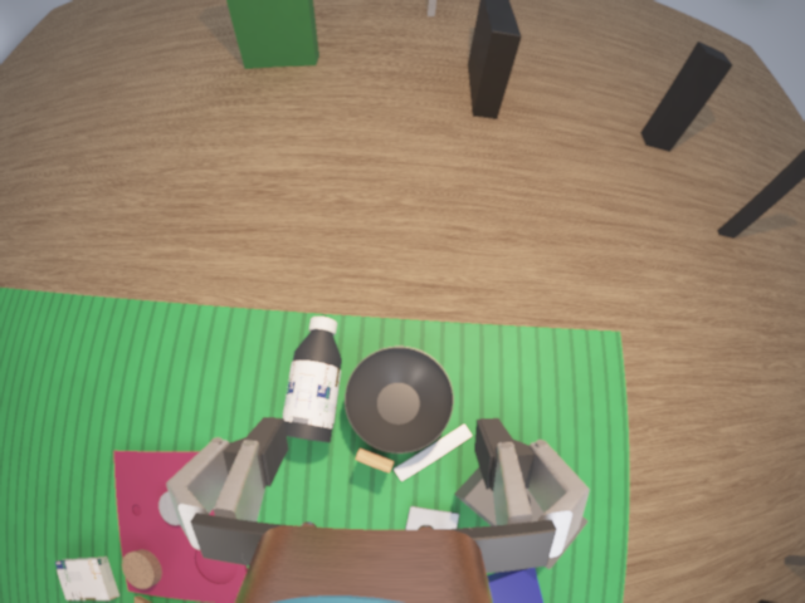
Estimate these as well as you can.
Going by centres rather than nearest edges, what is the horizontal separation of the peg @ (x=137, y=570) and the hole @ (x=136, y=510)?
7.3 cm
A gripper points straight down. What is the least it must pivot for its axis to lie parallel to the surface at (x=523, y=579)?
90 degrees
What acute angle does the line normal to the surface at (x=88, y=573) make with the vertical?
0 degrees
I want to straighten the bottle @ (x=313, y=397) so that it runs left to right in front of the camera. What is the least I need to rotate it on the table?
84 degrees
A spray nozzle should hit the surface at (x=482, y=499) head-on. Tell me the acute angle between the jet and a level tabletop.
90 degrees
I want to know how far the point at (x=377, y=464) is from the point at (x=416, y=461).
6.4 cm
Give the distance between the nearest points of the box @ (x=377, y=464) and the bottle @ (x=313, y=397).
3.2 cm
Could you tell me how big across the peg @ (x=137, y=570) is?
4.6 cm
